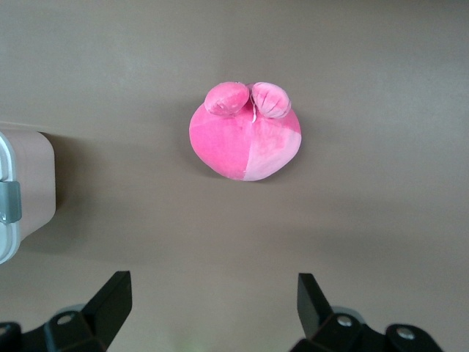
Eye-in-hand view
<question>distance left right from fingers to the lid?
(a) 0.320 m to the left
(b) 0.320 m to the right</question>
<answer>a</answer>
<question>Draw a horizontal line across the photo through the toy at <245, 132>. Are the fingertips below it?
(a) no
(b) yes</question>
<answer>b</answer>
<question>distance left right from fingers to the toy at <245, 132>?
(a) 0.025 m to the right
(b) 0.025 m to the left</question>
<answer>a</answer>
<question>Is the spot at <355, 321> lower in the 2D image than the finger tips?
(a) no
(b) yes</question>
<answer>b</answer>
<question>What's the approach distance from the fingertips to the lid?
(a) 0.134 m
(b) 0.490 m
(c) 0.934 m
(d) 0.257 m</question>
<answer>d</answer>
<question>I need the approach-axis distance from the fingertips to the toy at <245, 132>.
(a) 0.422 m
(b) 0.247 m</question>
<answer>b</answer>
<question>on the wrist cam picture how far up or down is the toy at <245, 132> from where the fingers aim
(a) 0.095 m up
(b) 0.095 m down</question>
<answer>a</answer>
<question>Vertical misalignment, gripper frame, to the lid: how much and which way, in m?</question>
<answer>0.008 m up</answer>
